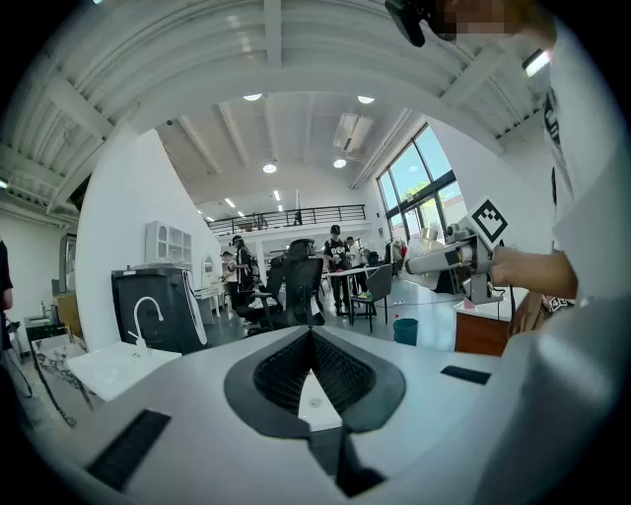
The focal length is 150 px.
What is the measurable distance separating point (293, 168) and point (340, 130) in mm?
2621

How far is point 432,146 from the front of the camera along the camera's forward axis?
9.791 ft

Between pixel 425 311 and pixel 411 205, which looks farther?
pixel 411 205

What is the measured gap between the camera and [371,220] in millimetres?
6333

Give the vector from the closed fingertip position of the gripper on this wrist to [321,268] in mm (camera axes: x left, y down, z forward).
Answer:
(-74, 96, 1326)

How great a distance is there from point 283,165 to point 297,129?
1.767 metres

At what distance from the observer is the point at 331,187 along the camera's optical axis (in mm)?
6430

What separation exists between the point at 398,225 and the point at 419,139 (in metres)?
3.045

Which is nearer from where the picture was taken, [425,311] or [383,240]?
[425,311]

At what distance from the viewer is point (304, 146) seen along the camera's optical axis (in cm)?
516.8

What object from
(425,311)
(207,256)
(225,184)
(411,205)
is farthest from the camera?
(225,184)

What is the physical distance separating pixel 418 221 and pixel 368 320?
13.385 feet

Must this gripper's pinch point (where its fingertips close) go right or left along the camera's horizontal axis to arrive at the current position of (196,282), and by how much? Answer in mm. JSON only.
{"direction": "left", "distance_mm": 2469}

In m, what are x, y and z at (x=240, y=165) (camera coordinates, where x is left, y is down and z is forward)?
(3.223, -3.890, 5.576)

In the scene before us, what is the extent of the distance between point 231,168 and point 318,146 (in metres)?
3.865

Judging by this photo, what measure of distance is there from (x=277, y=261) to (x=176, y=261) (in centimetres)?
181.8

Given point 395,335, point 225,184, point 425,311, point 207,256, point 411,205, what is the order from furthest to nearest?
point 225,184 > point 411,205 > point 207,256 > point 425,311 > point 395,335

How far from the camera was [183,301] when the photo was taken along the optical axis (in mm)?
976

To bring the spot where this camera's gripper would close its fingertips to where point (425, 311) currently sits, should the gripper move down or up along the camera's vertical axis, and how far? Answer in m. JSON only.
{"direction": "down", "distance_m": 0.793}

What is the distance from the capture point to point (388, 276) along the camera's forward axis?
1.621 m

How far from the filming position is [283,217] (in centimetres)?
637.6

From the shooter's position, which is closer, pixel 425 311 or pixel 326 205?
pixel 425 311

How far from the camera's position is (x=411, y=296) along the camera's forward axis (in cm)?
260.1

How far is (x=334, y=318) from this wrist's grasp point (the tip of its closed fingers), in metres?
2.447

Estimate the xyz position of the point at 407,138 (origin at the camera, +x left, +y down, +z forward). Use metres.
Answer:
(-2.913, -3.563, 3.446)

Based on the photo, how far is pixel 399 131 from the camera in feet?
11.342

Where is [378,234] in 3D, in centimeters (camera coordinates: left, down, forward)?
(-276.0, -82.4, 601.4)
